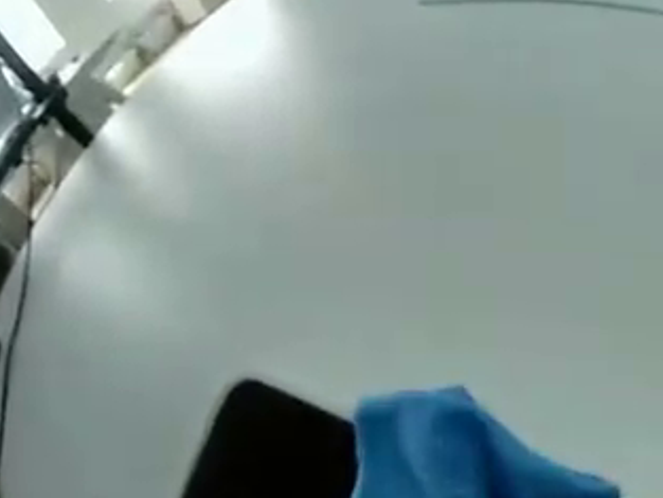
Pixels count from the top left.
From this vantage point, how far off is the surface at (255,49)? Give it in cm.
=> approximately 45.2 cm
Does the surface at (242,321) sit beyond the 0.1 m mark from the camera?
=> yes
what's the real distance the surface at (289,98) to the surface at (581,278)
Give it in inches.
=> approximately 10.2 in
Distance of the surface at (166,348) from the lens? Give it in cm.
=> approximately 23.9 cm
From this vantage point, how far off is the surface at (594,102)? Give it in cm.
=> approximately 19.9 cm
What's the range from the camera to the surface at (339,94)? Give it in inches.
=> approximately 12.0 in
